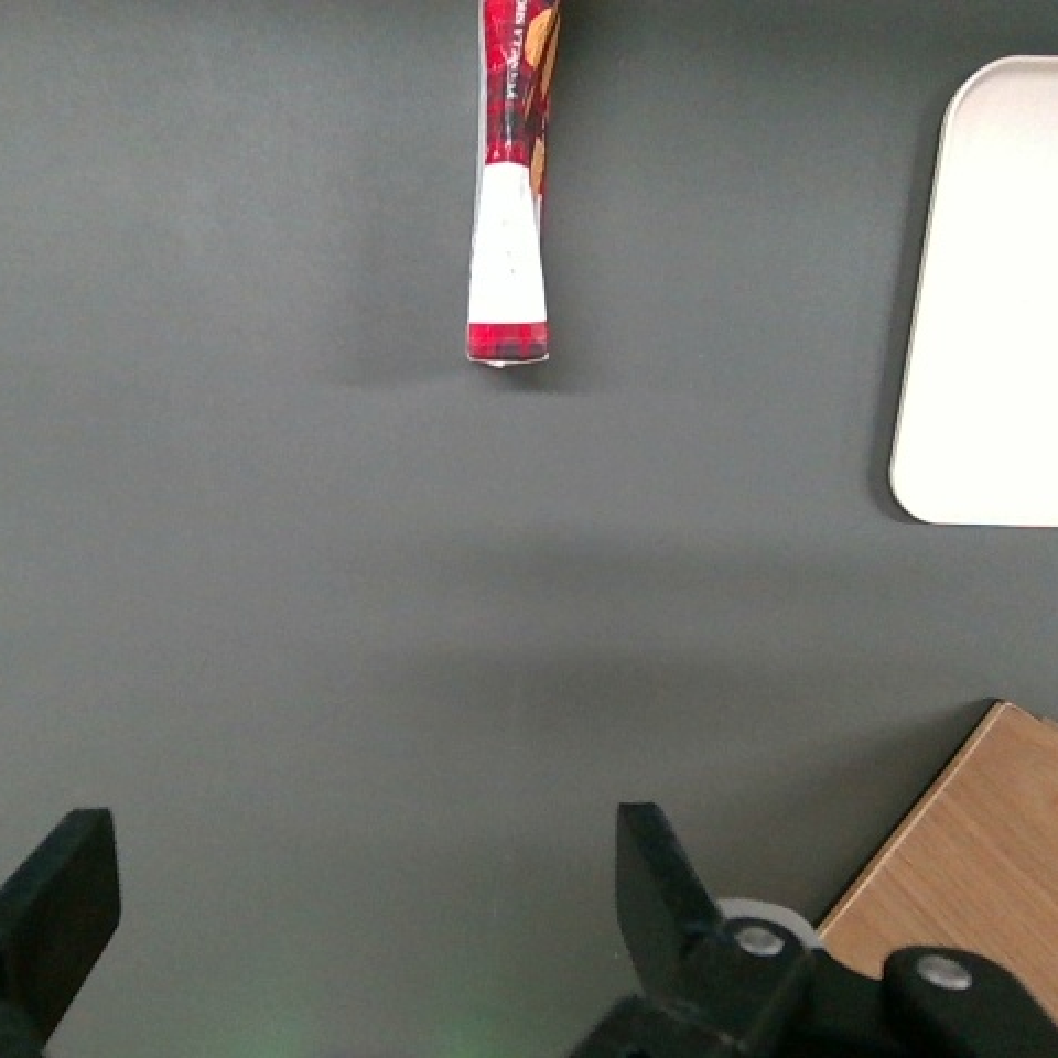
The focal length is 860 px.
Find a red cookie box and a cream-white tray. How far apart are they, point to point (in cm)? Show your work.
Red cookie box: pixel (512, 201), depth ≈ 40.0 cm
Cream-white tray: pixel (1026, 287), depth ≈ 50.4 cm
Gap across the image ≈ 31.6 cm
Depth gap = 50.4 - 40.0 = 10.4 cm
Distance = √(gap across the image² + depth gap²) = √(31.6² + 10.4²) = 33.3 cm
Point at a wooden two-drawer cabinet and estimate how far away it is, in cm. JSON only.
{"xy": [1003, 860], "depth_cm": 50.5}
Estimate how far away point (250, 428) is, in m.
0.533
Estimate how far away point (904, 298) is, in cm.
50.8
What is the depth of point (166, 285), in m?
0.513
